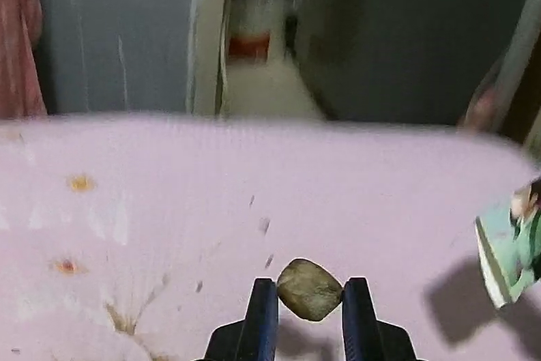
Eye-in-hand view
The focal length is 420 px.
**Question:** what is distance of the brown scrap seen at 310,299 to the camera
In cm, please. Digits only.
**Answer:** 11.9

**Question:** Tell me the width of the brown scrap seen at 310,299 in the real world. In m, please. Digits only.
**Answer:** 0.020

